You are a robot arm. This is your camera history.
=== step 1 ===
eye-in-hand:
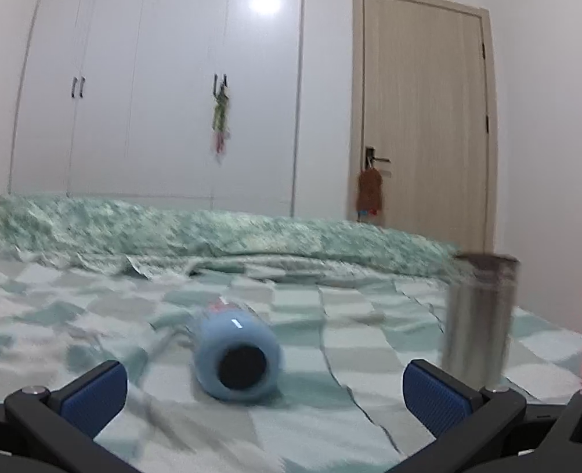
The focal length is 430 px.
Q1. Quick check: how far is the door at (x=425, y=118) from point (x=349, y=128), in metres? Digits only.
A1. 0.47

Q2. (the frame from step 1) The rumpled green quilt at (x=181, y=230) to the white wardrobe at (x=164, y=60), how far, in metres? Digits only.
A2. 1.53

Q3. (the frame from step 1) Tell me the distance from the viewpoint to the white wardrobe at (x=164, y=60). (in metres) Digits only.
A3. 2.29

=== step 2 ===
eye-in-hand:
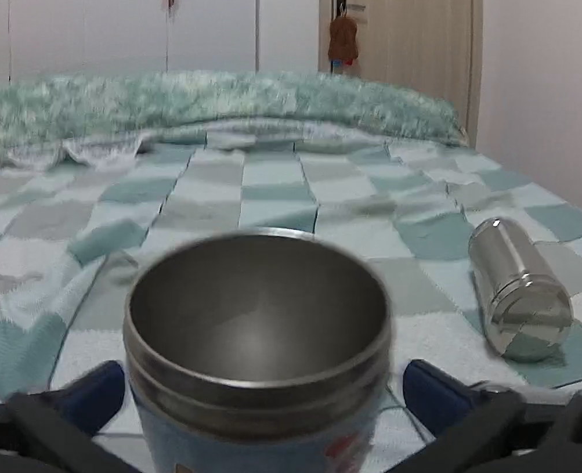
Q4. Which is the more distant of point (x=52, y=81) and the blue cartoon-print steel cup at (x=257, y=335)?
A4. point (x=52, y=81)

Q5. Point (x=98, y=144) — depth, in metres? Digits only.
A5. 0.84

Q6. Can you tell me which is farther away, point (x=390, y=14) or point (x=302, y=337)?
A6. point (x=390, y=14)

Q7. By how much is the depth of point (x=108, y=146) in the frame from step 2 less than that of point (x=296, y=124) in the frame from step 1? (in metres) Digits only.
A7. 1.51

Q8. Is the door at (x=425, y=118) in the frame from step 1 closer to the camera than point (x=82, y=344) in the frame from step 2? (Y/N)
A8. N.

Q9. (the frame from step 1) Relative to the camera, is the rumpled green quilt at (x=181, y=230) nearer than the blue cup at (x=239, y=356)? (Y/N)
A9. N.

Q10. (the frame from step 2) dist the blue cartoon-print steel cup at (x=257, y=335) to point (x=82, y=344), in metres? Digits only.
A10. 0.18

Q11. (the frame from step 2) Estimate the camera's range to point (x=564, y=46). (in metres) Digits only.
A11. 1.53

